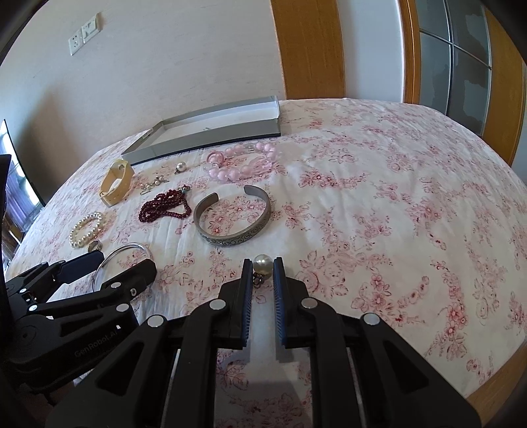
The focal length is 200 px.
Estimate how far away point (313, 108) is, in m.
0.378
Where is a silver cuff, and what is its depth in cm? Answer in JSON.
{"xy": [236, 238], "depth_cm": 14.8}
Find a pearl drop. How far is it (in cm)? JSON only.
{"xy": [262, 265], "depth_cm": 12.7}
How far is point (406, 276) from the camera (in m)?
0.106
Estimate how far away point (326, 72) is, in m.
0.408
